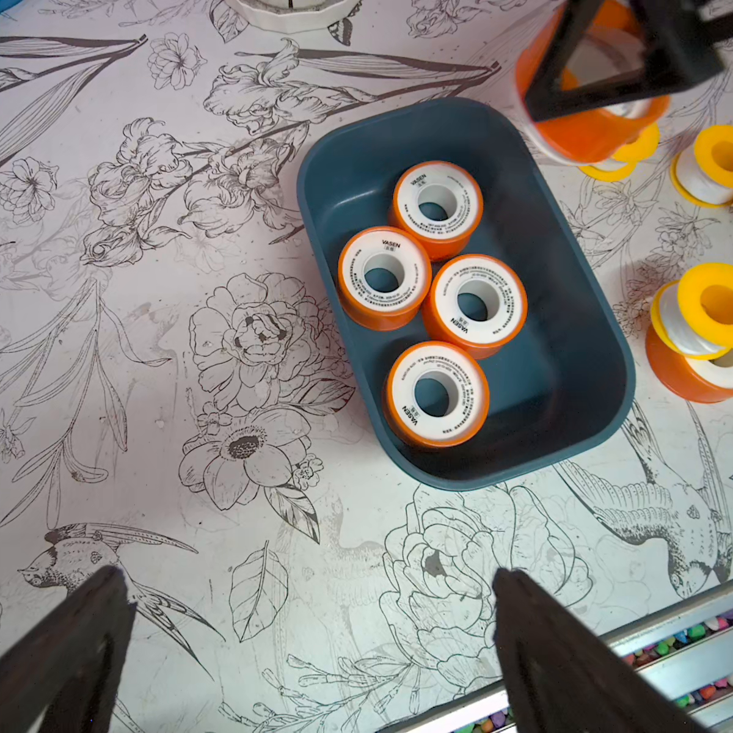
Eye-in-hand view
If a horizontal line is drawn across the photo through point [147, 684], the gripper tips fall above it.
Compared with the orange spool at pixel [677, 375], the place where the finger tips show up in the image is lower.
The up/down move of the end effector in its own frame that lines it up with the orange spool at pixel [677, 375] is 6 centimetres down.
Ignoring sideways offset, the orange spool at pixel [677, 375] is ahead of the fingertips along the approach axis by 20 centimetres.
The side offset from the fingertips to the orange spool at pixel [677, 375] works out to 26 centimetres to the right.
